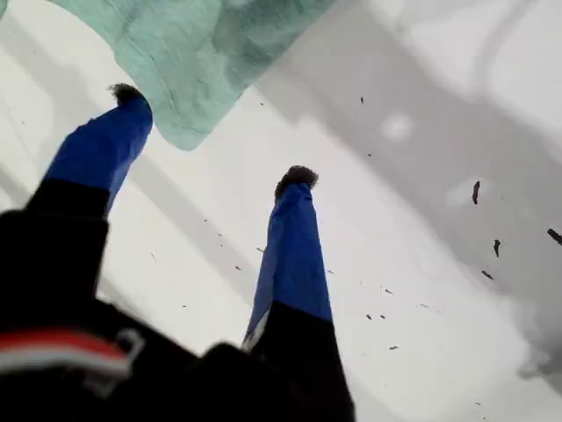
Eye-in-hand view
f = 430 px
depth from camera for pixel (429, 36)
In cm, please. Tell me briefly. About 16.1 centimetres from the camera.
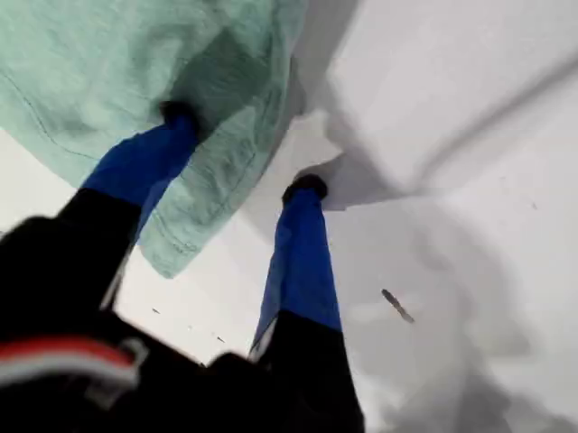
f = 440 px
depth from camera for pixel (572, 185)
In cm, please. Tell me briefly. About 12.0 centimetres from the camera.
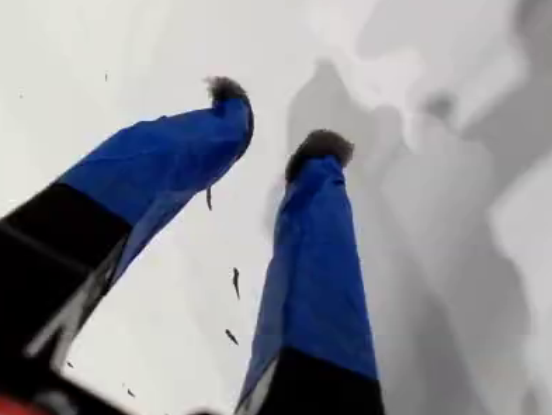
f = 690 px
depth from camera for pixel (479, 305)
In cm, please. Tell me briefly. About 16.6 centimetres from the camera.
